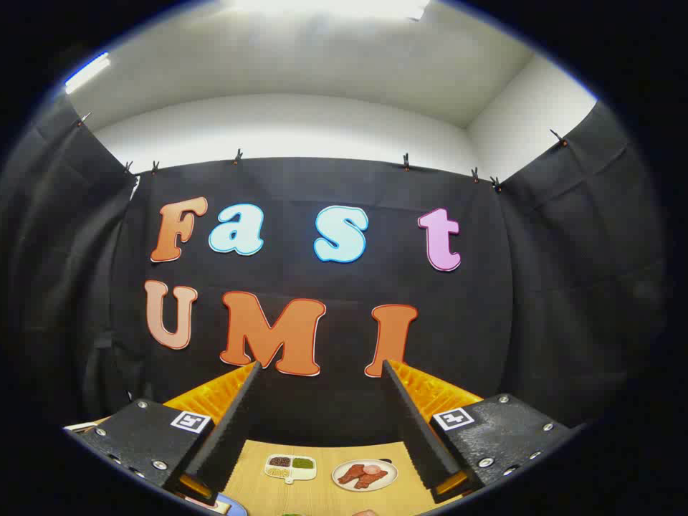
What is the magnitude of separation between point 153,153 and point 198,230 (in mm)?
1197

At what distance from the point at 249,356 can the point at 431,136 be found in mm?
2012

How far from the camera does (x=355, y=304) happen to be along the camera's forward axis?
2.365 ft

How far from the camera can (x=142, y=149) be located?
112.9cm

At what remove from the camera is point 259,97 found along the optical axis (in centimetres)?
139.4

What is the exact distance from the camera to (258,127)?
1.306 metres

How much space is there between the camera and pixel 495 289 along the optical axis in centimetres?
74.8

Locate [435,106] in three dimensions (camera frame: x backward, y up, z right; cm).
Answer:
(-157.2, 156.8, 86.0)

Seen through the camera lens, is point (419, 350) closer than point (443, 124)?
Yes

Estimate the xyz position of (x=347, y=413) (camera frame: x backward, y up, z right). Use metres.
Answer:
(-0.652, -0.618, 0.028)

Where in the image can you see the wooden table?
(260, 494)

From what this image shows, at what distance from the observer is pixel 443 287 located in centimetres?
74.7

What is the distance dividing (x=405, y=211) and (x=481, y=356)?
0.674 meters

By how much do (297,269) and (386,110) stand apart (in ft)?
5.794

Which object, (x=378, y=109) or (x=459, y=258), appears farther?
(x=378, y=109)

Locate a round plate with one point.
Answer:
(365, 474)

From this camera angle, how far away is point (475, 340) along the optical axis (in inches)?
27.47

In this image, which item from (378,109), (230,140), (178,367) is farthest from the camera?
(378,109)

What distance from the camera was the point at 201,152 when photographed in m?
1.195

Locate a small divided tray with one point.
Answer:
[291, 466]
